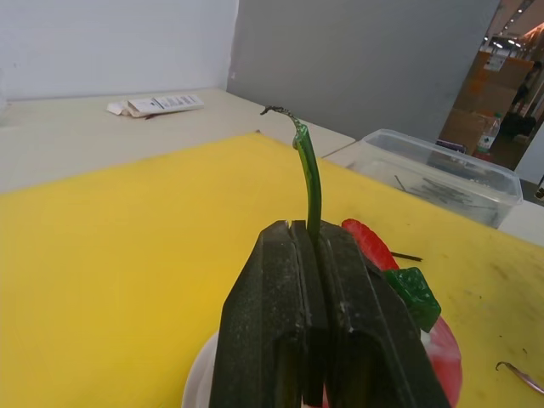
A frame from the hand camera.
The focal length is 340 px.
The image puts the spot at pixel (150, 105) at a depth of 56.6 centimeters.
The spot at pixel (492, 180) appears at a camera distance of 46.3 centimeters.
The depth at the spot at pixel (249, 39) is 81.5 centimeters.
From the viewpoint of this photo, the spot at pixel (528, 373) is 21.0 centimeters away.
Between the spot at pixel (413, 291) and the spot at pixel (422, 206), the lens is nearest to the spot at pixel (413, 291).
